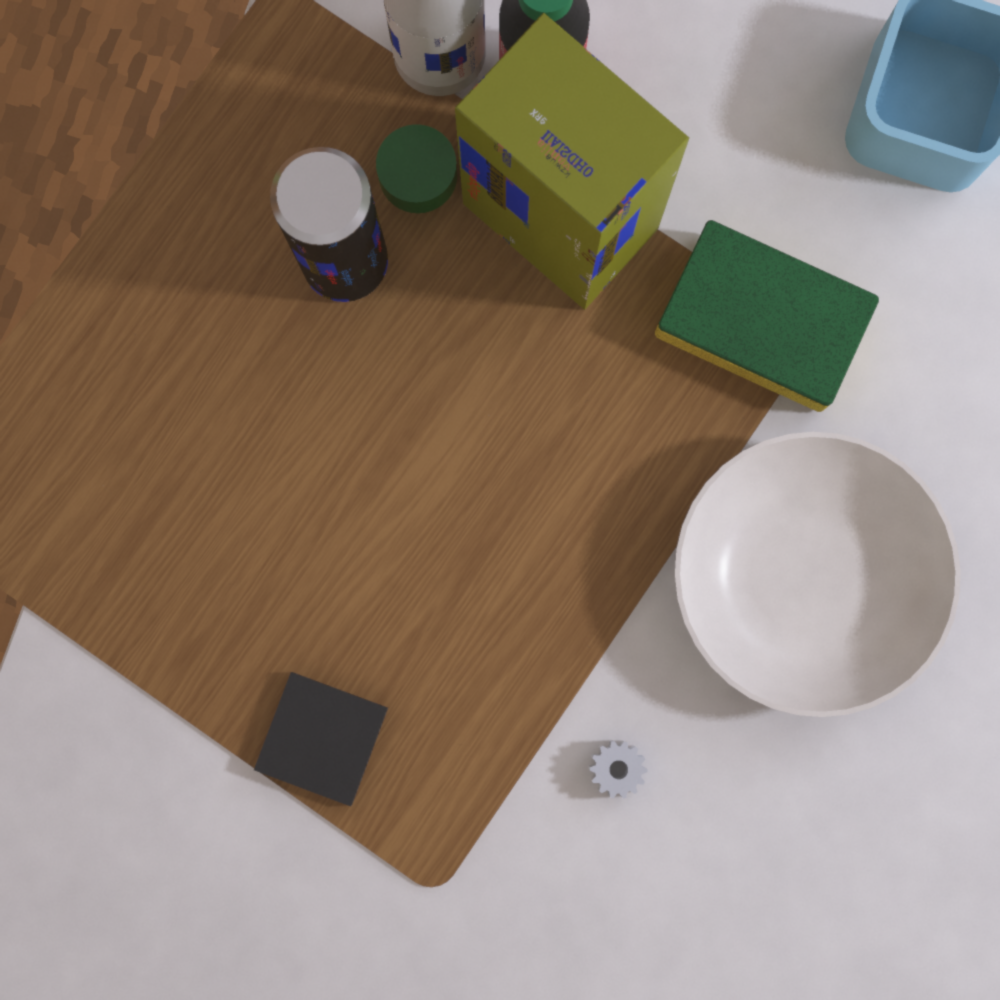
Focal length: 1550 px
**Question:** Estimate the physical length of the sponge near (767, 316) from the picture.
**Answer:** 11.2 centimetres

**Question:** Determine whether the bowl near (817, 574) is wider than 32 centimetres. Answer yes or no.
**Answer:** No

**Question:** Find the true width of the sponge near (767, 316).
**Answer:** 7.7 centimetres

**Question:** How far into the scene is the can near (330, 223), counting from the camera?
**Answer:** 81.2 centimetres

